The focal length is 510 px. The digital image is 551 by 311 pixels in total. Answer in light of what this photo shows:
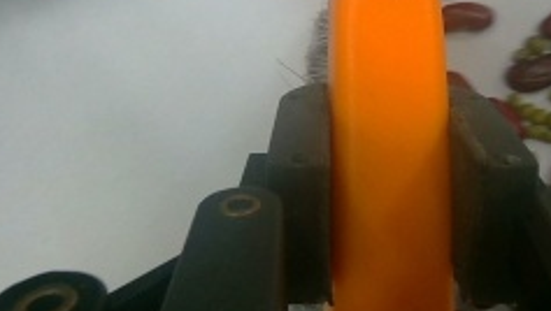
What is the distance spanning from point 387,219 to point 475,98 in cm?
3.1

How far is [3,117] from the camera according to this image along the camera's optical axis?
8.06 inches

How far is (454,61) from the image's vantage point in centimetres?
14.5

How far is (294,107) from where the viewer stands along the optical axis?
9.7 centimetres

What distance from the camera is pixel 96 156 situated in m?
0.187

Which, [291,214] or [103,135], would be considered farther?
[103,135]

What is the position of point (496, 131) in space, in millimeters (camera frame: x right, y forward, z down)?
(37, 81, -4)

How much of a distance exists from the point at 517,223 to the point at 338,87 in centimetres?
3.7

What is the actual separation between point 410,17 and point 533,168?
3.2cm

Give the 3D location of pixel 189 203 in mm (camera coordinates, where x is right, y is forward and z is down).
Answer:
(-27, 171, 15)

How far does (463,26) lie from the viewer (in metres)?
0.145

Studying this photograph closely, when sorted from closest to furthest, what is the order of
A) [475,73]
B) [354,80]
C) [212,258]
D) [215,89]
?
[212,258] < [354,80] < [475,73] < [215,89]

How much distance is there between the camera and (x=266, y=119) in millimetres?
165

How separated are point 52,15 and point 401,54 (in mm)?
165

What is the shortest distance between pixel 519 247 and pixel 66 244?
0.511 feet

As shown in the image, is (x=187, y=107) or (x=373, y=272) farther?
(x=187, y=107)

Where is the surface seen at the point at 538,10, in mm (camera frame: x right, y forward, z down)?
(78, 139, -43)

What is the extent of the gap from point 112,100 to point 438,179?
136 millimetres

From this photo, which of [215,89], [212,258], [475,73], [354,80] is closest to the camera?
[212,258]

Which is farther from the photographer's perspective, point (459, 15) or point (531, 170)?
point (459, 15)

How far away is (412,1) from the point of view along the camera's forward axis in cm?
8.3

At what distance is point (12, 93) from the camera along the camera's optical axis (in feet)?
0.673

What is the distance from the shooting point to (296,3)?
168 millimetres
